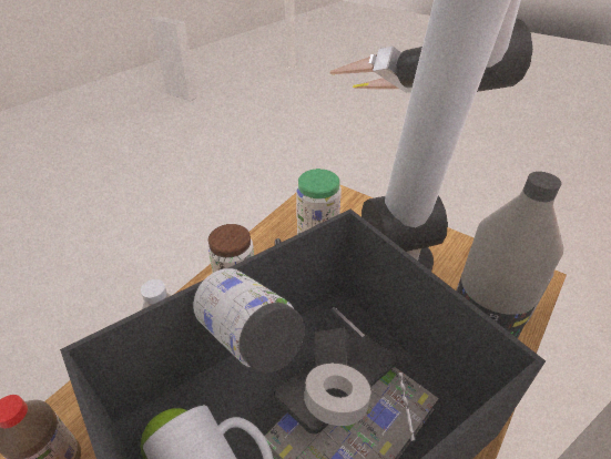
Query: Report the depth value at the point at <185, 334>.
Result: ~557 millimeters.
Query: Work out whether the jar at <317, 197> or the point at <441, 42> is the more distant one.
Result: The jar at <317, 197>.
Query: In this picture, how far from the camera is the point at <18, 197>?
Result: ~2287 millimeters.
